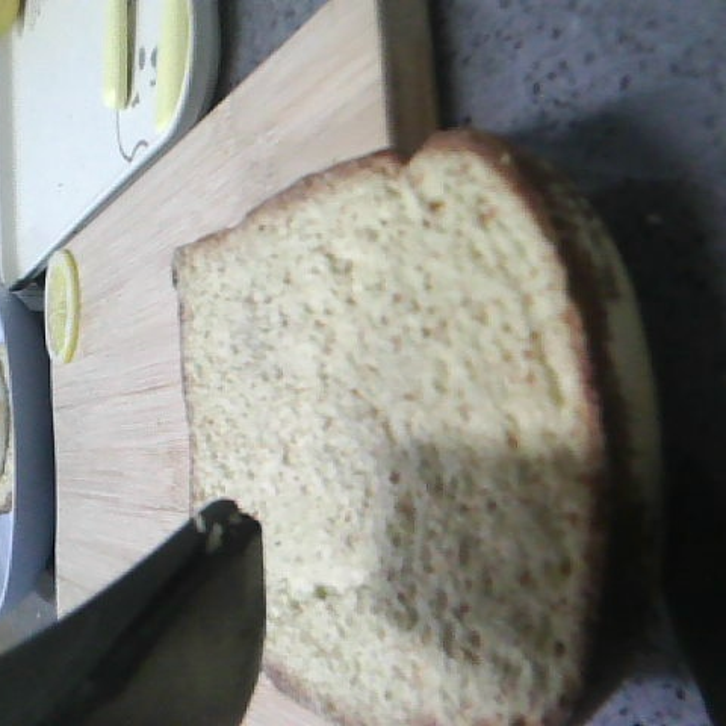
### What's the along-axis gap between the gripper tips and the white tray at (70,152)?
34.9 cm

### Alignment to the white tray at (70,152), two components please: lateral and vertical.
Left: 22.2 cm and up: 2.3 cm

